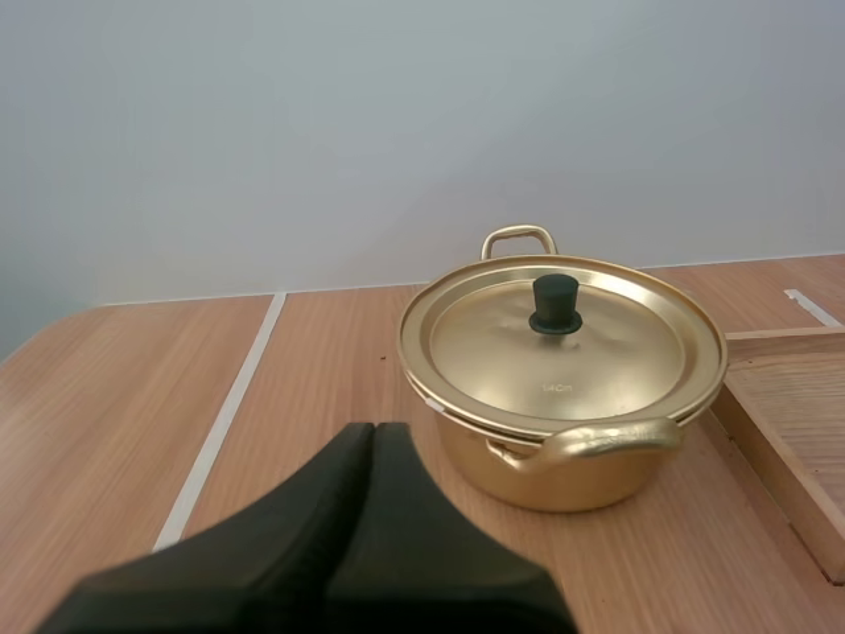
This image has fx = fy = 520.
I'm curious how long the black knob is. (Unit: metres) Number only.
Answer:
0.032
Before I pick it up, is the black knob wider than 0.05 m? True or false?
Answer:
False
What's the camera's distance to the black knob (metres)? Number only.
Answer:
0.261
Measure the black knob at x=555, y=304 to the pot at x=567, y=398, straight line. (Unit: metres) Number only.
Answer:
0.052
Estimate how far from the lens the pot is. (Unit: metres) Number only.
Answer:
0.232
